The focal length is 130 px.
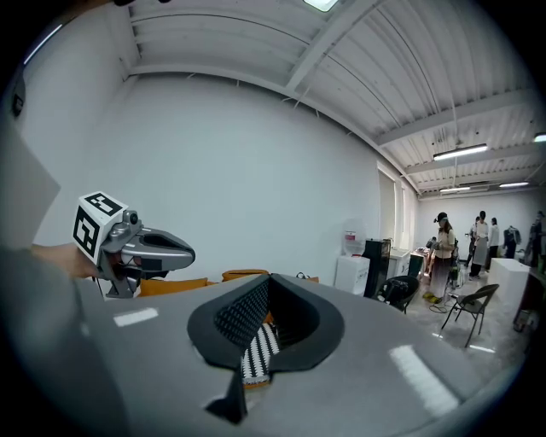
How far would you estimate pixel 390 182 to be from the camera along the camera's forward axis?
2738 millimetres

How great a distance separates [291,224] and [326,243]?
550mm

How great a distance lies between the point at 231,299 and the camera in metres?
0.069

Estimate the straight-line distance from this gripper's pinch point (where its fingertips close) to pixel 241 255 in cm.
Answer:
107.0

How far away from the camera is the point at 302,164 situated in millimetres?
1385

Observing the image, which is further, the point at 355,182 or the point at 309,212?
the point at 355,182

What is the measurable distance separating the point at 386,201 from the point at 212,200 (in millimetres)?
3648

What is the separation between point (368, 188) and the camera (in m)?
1.920

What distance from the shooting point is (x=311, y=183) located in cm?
142.0

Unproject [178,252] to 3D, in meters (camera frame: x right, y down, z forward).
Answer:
(-0.143, 0.056, 0.169)

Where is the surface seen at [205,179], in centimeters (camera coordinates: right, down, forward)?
(-57.0, -30.7, 100.6)

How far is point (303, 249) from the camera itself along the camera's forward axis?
134.5 centimetres

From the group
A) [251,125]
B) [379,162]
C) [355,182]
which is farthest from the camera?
[379,162]

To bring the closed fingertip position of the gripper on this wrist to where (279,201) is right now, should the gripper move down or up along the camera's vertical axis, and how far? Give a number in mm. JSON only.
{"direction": "up", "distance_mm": 198}

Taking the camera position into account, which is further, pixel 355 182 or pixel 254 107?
pixel 355 182

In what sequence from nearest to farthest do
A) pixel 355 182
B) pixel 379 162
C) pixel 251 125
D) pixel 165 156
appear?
pixel 165 156 < pixel 251 125 < pixel 355 182 < pixel 379 162

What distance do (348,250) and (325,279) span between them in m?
0.462

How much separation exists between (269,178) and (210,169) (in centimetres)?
54.9

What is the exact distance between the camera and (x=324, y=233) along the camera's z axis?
146.6cm

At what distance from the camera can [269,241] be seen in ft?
3.945

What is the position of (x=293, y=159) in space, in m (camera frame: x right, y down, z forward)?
(0.231, -0.623, 1.340)

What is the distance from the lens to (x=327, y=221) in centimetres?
148.9

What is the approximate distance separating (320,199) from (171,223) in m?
1.516

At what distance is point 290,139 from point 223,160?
0.794 meters

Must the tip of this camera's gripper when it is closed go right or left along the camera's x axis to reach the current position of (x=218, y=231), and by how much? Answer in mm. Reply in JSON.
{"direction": "left", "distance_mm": 442}

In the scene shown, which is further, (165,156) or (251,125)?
(251,125)

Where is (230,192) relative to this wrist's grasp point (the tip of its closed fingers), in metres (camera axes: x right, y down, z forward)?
(-0.354, -0.256, 0.980)
